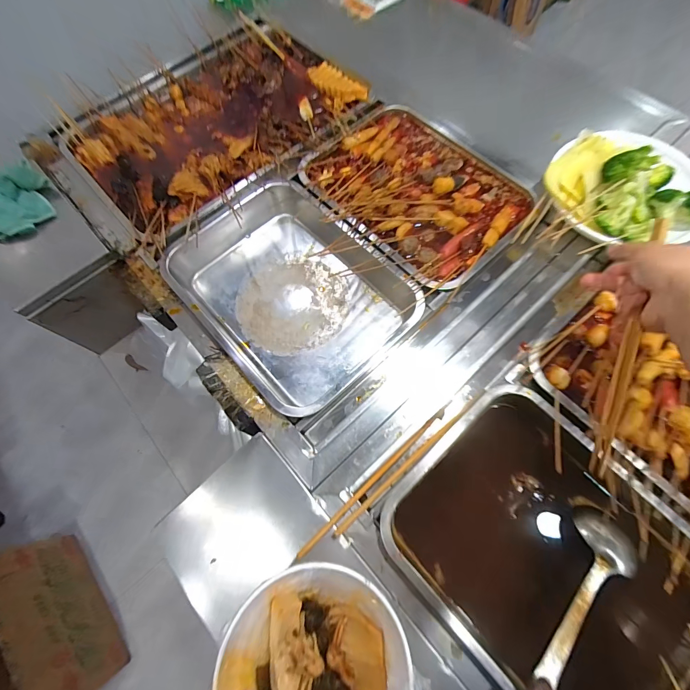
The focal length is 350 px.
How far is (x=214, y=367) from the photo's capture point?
53.8cm

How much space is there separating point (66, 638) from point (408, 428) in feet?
3.849

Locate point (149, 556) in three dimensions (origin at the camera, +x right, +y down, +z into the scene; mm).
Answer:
(-652, 705, 1159)

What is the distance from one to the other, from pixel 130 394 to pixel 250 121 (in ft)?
3.690

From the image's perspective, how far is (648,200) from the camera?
55.9cm

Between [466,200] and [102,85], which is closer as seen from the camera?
[466,200]

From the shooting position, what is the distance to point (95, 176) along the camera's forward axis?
69.7cm

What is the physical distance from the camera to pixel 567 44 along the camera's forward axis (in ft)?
6.041

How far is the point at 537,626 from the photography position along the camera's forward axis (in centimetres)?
43.6

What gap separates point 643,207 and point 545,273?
7.30 inches

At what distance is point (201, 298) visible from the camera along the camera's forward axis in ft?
2.125

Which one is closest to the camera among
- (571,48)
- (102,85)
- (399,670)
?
(399,670)

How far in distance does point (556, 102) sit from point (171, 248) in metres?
1.097

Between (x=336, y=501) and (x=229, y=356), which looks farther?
(x=229, y=356)

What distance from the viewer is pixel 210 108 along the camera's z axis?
757 millimetres

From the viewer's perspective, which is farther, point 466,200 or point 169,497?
point 169,497

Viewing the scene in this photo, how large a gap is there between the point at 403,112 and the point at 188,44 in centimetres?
53.7

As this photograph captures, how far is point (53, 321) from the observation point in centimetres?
60.9

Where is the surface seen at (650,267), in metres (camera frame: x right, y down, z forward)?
(0.297, -0.075, 0.338)

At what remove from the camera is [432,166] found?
654 millimetres

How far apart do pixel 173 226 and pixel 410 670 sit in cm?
71.2

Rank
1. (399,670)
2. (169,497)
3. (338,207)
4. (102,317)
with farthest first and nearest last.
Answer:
(169,497), (102,317), (338,207), (399,670)

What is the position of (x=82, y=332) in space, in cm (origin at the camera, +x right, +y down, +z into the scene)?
(-50.0, -2.4, 66.3)
